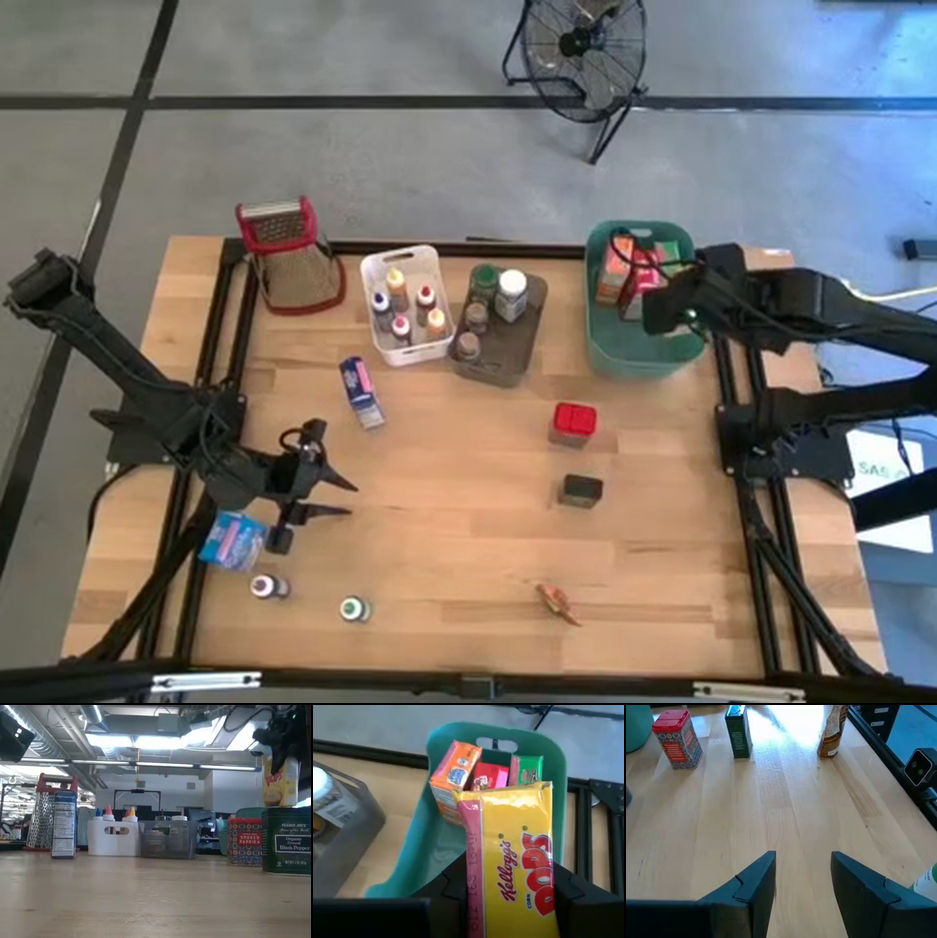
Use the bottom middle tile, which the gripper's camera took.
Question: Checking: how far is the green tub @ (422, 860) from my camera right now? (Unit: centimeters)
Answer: 31.6 centimeters

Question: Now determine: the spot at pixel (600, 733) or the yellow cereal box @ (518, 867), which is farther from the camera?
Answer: the spot at pixel (600, 733)

